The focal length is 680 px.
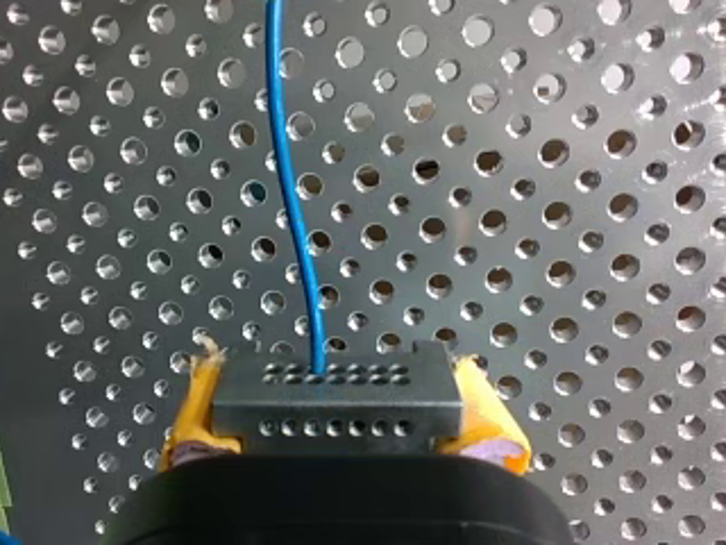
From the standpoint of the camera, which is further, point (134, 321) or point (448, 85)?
point (134, 321)

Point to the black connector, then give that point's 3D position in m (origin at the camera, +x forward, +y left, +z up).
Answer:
[341, 396], at (0.110, 0.003, -0.020)

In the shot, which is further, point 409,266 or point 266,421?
point 409,266

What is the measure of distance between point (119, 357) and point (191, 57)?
0.12 meters

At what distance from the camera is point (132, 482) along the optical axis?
0.903 ft

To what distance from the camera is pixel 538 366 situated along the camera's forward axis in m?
0.24

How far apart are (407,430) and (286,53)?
15.2cm

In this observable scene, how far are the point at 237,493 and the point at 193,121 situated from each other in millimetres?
178

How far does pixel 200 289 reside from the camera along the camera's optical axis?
248 millimetres

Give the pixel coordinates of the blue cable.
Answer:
(291, 205)

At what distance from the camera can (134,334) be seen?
0.839 ft

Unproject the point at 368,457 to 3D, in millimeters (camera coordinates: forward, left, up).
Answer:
(84, -1, -23)

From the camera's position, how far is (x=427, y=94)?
22.3 cm

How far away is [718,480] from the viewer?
0.25m

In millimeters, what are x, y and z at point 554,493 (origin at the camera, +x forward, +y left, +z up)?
(256, -71, -82)

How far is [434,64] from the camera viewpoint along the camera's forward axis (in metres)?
0.22

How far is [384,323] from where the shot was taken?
24.5 centimetres

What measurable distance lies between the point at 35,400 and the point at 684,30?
0.869 ft

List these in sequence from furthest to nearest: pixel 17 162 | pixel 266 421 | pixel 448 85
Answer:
pixel 17 162 → pixel 448 85 → pixel 266 421
